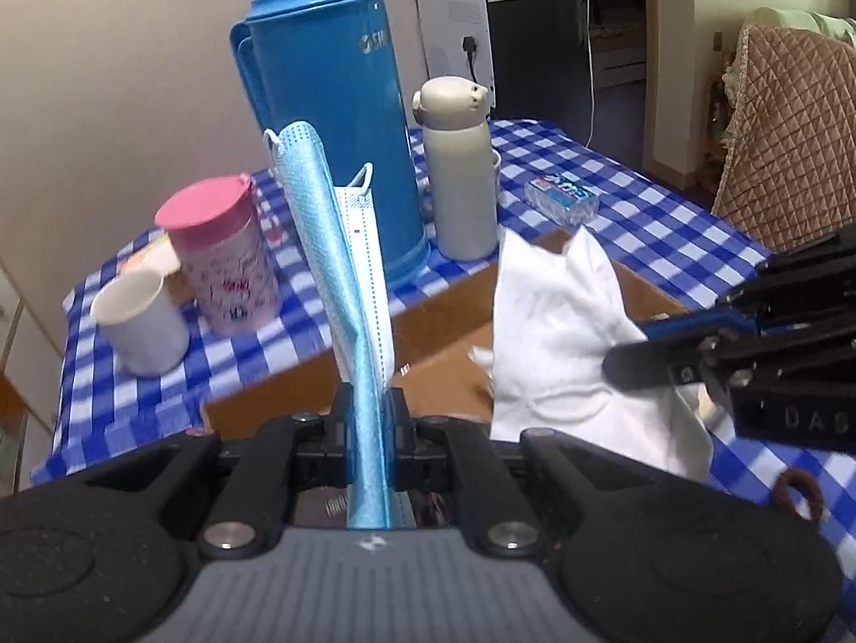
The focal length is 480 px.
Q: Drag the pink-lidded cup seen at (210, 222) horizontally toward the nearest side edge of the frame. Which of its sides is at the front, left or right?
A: left
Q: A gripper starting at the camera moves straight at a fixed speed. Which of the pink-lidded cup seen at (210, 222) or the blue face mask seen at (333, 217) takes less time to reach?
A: the blue face mask
